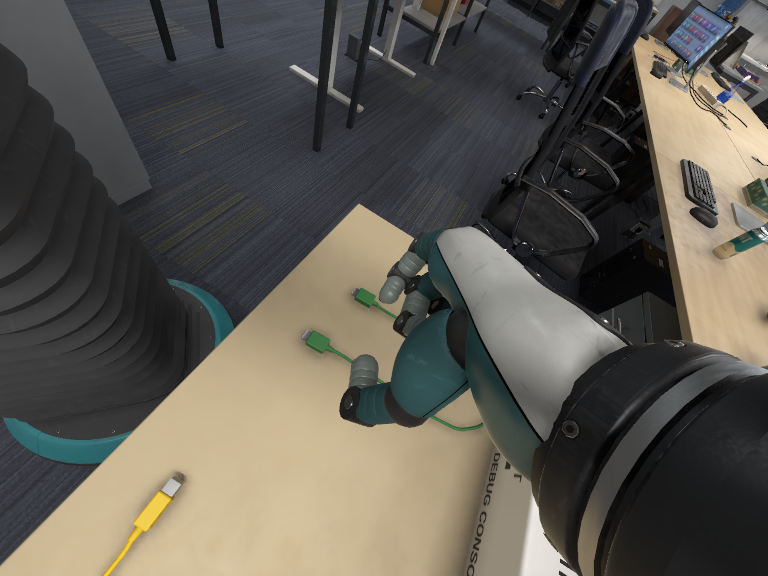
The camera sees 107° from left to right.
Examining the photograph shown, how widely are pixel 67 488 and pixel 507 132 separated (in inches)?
142.21

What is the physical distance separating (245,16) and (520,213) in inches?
118.45

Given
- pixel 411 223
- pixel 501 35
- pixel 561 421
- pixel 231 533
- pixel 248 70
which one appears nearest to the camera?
pixel 561 421

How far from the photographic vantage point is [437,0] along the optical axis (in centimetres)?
299.1

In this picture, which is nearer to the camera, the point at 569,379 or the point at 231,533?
the point at 569,379

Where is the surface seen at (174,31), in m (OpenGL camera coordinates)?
(-1.524, 1.866, -2.074)

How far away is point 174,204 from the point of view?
1370 mm

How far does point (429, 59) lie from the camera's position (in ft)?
10.465

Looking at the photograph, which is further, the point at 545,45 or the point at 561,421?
the point at 545,45

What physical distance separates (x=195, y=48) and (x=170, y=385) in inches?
97.48

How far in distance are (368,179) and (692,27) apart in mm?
3628

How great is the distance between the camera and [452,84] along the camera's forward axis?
9.929ft

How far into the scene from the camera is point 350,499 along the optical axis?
32.2cm

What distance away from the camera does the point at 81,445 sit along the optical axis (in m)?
0.693

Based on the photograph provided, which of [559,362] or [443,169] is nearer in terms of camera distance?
[559,362]

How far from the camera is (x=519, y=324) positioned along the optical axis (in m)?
0.078

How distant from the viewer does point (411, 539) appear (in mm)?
319

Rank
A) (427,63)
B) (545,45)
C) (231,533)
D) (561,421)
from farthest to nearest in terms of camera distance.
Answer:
(545,45), (427,63), (231,533), (561,421)

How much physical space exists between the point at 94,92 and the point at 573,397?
1.574 m

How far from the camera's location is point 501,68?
374.0 centimetres

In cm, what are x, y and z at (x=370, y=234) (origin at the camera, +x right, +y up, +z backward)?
(-2.5, 9.9, -53.0)

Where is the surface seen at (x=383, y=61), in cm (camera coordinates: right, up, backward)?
(-0.5, 224.5, -282.5)

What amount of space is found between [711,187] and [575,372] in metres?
2.061
